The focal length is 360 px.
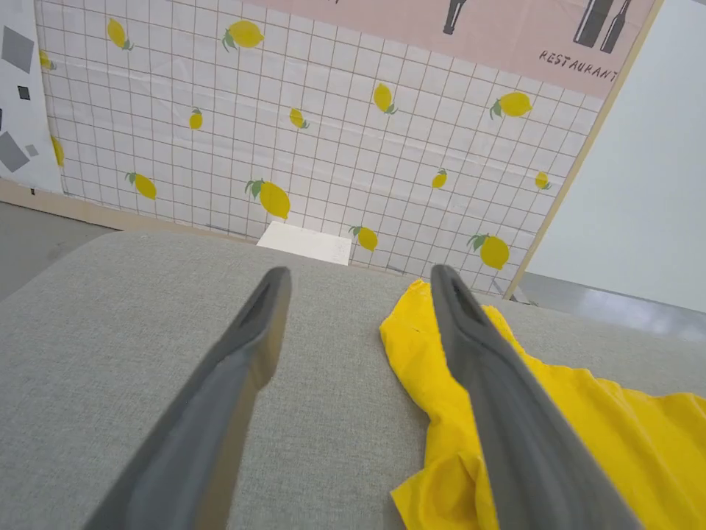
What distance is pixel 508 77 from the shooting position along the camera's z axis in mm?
733

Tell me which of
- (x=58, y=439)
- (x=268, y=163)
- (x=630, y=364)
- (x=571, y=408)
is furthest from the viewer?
(x=268, y=163)

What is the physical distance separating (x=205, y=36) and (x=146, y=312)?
667 mm

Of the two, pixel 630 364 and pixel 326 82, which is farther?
pixel 326 82

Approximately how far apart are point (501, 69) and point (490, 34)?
7.3 cm

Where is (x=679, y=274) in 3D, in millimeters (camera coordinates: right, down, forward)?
(1062, 33, 1151)

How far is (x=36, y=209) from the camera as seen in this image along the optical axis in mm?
957

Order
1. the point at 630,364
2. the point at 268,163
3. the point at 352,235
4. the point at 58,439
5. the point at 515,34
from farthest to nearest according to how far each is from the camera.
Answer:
the point at 352,235 > the point at 268,163 > the point at 515,34 > the point at 630,364 > the point at 58,439

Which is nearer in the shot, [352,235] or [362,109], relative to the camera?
[362,109]

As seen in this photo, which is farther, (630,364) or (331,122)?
(331,122)

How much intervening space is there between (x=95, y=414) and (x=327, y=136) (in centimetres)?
71.3

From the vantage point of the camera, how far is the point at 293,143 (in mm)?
827

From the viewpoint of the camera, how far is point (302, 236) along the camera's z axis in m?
0.909

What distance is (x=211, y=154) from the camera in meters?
0.851

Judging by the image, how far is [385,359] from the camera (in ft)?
1.033

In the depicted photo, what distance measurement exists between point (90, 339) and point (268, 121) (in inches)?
25.70

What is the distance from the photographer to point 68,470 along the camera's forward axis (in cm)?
19.9

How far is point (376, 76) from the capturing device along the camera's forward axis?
744mm

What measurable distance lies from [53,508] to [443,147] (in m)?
0.831

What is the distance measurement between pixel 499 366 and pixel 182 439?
2.43 inches

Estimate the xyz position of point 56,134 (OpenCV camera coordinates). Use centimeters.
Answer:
(-73.2, -32.2, 83.9)

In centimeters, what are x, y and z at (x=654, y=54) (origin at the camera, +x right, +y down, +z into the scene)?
(73.8, -51.4, 84.0)

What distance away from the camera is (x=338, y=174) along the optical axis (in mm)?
860
